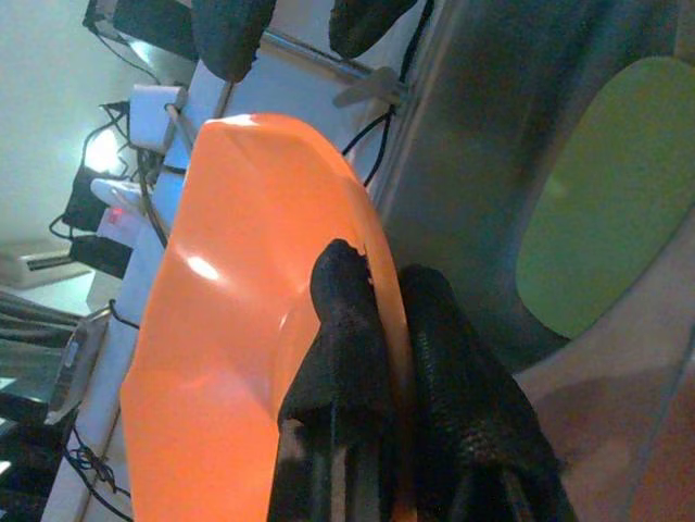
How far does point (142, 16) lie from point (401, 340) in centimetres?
65.1

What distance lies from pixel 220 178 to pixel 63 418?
0.478m

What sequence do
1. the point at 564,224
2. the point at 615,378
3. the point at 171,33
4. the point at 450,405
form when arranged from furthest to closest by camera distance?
the point at 171,33, the point at 564,224, the point at 615,378, the point at 450,405

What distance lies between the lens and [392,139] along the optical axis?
0.499 m

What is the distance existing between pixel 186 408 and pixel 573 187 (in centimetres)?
37.4

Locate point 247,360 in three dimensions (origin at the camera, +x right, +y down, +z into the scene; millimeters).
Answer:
(-52, 47, 219)

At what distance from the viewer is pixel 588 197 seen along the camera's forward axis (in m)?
0.389

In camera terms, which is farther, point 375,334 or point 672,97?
point 672,97

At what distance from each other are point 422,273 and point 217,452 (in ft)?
0.551

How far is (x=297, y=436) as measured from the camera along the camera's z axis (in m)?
0.062

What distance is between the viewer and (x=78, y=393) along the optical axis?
48.8 centimetres

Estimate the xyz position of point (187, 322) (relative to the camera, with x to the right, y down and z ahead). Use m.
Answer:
(-0.083, 0.029, 0.224)

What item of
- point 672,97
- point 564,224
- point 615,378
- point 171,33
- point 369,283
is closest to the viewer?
point 369,283

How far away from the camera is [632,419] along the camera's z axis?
0.348 feet

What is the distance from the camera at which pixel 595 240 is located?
14.45 inches

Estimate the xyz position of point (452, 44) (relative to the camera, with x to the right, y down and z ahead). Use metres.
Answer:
(0.105, -0.228, 0.451)

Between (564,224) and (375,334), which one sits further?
(564,224)

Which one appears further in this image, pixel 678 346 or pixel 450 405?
pixel 678 346

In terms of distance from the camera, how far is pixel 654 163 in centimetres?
33.8

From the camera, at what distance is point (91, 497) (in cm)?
52.2

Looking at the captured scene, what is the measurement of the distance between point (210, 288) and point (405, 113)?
34.4 cm

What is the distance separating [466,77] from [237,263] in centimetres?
36.0

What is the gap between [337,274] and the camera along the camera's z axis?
85 millimetres
